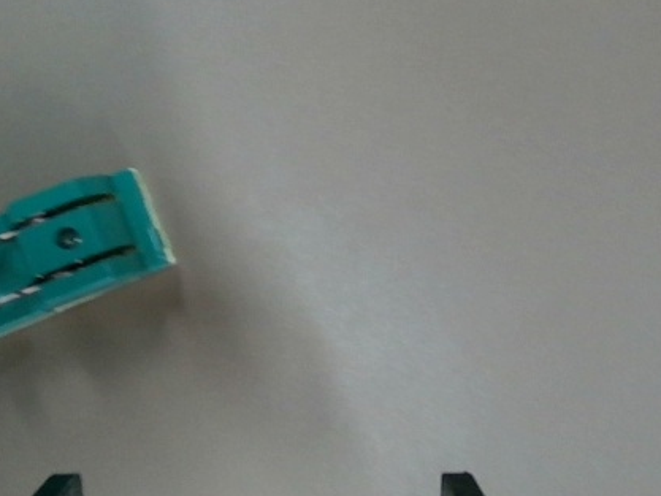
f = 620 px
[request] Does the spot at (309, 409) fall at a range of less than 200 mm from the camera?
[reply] No
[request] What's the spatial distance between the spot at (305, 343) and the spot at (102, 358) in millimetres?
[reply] 92 mm
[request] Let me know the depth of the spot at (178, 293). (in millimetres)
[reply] 275 mm
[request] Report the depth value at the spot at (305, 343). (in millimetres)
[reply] 283 mm
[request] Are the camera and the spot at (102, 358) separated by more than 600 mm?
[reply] No
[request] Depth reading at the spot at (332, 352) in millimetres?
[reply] 285 mm
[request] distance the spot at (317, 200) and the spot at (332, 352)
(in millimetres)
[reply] 71 mm
